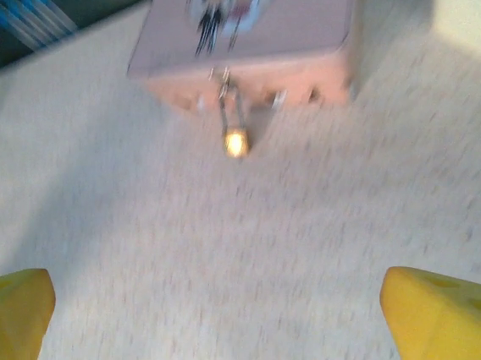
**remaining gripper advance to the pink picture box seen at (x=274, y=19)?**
0.275 metres

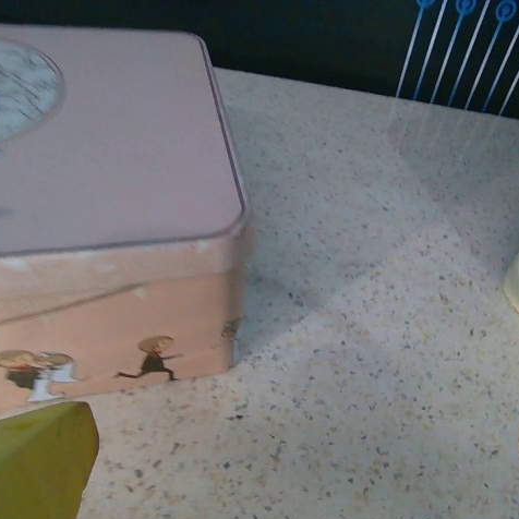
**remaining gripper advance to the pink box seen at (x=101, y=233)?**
0.050 metres

